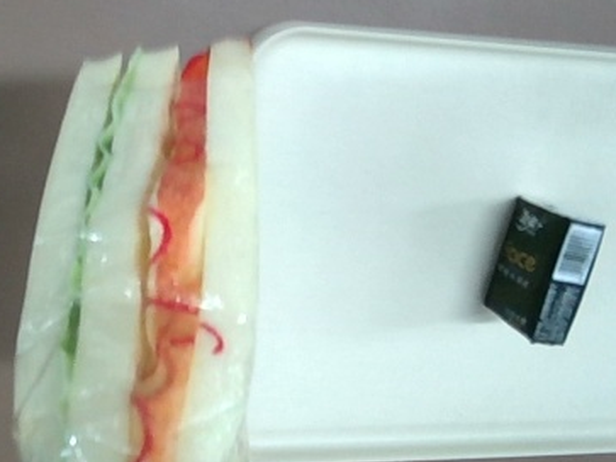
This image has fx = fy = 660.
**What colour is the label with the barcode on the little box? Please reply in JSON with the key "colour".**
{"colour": "white"}

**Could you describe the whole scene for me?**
A pale, shallow tray with rounded corners sits on a greyish surface, with a small dark box resting in it towards the right. On the left is what looks like a sandwich in clear plastic wrapping, with green and reddish-orange layers between white ones and some red markings on the wrapper.

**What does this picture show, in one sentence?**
It shows a plastic-wrapped sandwich at the left edge of a pale tray and a small dark box inside the tray.

**Tell me how far it is between the sandwich located at (141,311) and point (131,106). Give it in centimeters. Leave out the unit.**
5.9

